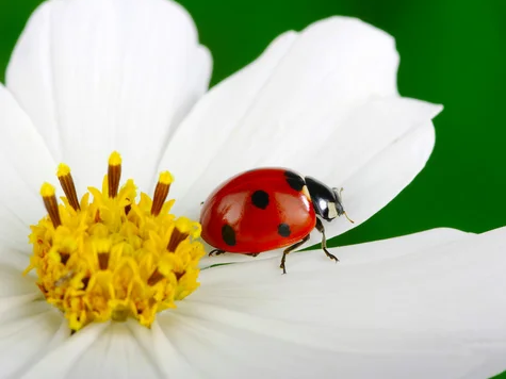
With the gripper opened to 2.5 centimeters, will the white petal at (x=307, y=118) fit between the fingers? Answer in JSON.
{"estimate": true}
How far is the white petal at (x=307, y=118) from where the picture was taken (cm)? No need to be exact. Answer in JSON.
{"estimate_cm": 8}
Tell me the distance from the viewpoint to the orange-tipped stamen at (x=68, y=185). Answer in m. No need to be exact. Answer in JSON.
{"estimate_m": 0.07}
